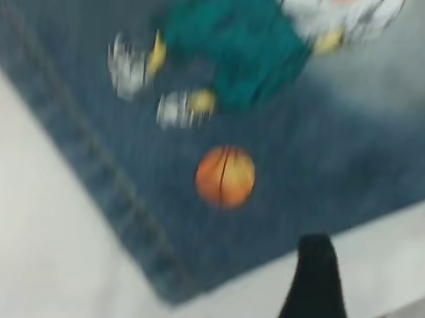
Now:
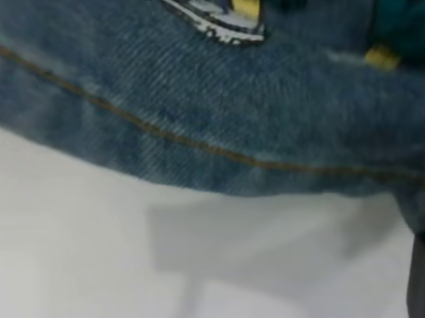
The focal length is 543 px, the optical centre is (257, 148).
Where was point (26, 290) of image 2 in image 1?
[73, 183]
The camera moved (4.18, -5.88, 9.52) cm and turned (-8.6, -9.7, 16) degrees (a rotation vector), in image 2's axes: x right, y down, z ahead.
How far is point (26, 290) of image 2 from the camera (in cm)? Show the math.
Same point in image 1: (73, 183)
Lens distortion: small
Without the rotation = (73, 183) rotated by (8.6, 9.7, -16) degrees = (175, 137)
Parallax in y = 137 - 290 = -153 px
Pixels from centre = 137 - 148 = -11 px
Depth = (focal length × move down - pixels from centre × move ahead) / parallax = (543 × (-5.88) - (-11) × 9.52) / (-153) = (-3192.84 - (-104.72)) / (-153) = -3088.12 / (-153) = 20.2 cm
